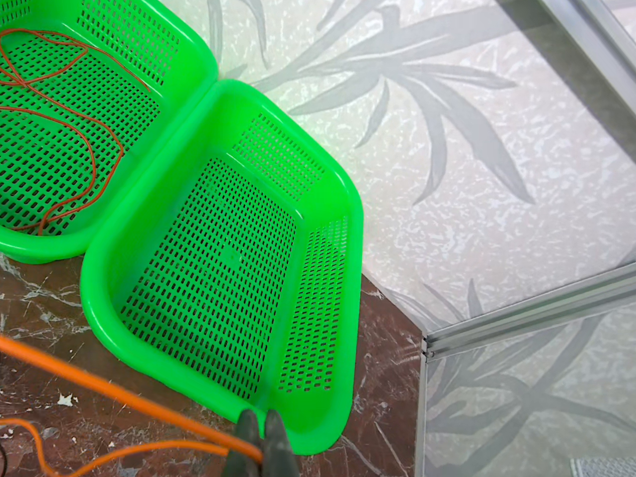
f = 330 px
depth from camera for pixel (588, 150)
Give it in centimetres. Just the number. 47.1
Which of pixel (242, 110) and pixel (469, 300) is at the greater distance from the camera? pixel (469, 300)
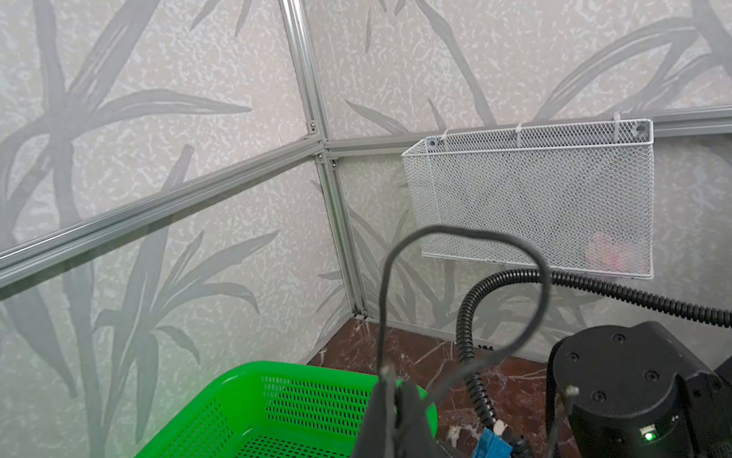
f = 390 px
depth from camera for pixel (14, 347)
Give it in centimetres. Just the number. 49.7
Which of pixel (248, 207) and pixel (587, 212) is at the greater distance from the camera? pixel (248, 207)
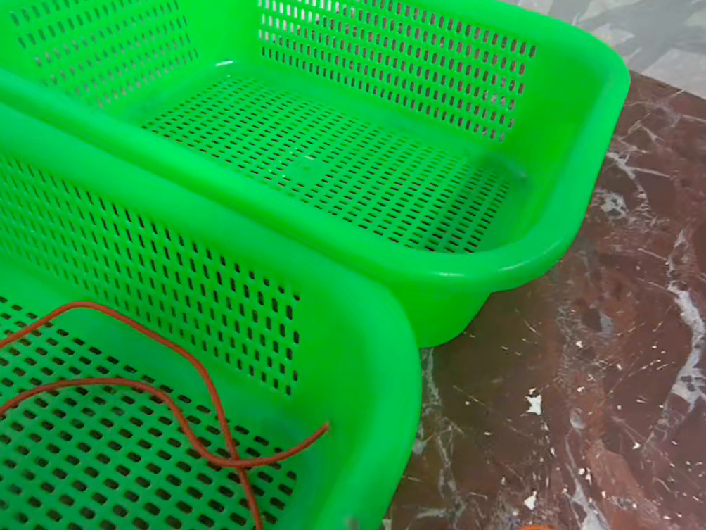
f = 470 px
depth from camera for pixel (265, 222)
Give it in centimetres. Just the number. 19.2
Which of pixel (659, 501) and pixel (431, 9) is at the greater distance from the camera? pixel (431, 9)
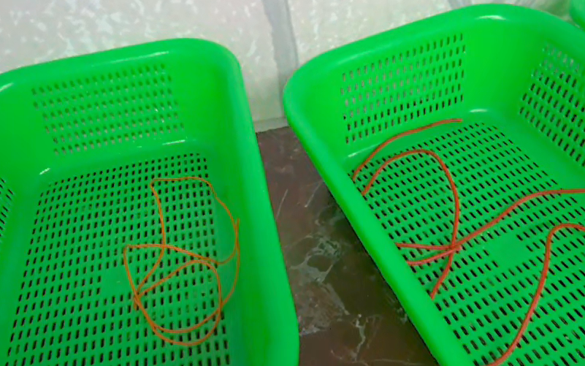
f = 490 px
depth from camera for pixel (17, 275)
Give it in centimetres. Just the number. 42.2
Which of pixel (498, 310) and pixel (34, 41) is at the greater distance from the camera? pixel (34, 41)
